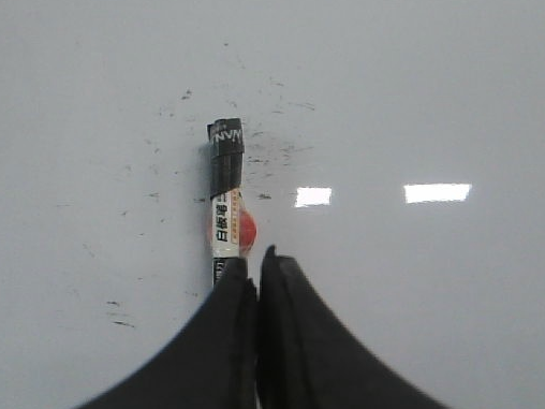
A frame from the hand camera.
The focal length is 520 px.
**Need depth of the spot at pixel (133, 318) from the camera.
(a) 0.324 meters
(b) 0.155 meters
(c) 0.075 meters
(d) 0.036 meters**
a

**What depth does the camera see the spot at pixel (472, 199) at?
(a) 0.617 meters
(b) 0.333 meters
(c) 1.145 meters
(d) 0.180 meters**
b

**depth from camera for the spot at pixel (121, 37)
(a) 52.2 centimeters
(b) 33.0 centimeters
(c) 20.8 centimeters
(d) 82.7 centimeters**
b

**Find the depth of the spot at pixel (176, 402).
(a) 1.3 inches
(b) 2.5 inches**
b

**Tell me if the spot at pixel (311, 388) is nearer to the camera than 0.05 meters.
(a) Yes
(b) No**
b

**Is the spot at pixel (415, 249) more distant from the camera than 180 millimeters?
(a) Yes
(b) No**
a

